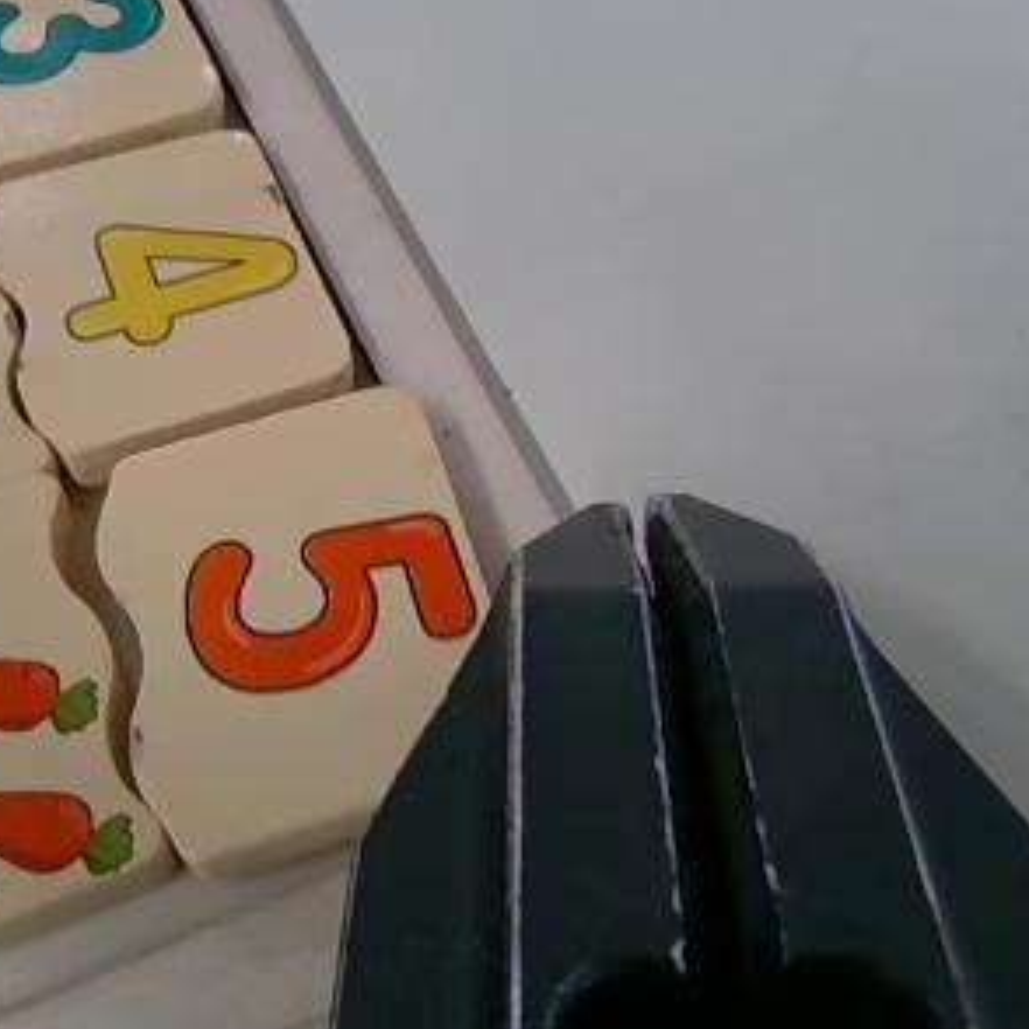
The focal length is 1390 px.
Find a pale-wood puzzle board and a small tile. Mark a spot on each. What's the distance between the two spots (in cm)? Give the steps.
Pale-wood puzzle board: pixel (5, 803), depth ~ 9.7 cm
Small tile: pixel (169, 292), depth ~ 12.5 cm
Offset across the image ~ 3.9 cm
Depth offset = 12.5 - 9.7 = 2.8 cm
Total distance = sqrt(offset across the image**2 + depth offset**2) = sqrt(3.9**2 + 2.8**2) = 4.8 cm
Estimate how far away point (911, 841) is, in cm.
6.6
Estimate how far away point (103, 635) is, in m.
0.105
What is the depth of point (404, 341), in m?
0.125
